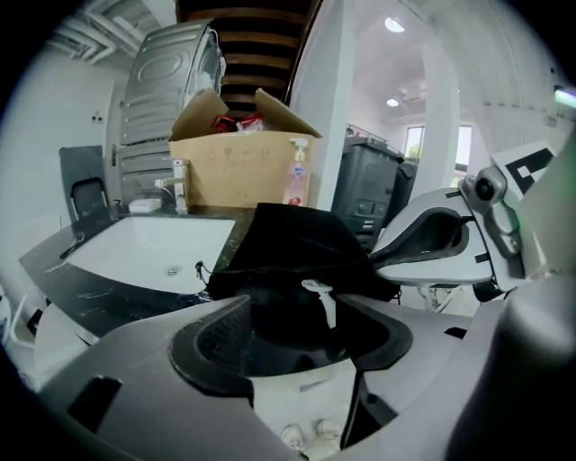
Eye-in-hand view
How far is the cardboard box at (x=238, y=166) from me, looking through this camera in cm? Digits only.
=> 41.7
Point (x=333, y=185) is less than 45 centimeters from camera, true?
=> nope
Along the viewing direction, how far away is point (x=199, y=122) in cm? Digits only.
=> 43.5
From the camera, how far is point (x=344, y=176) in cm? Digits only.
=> 90.4
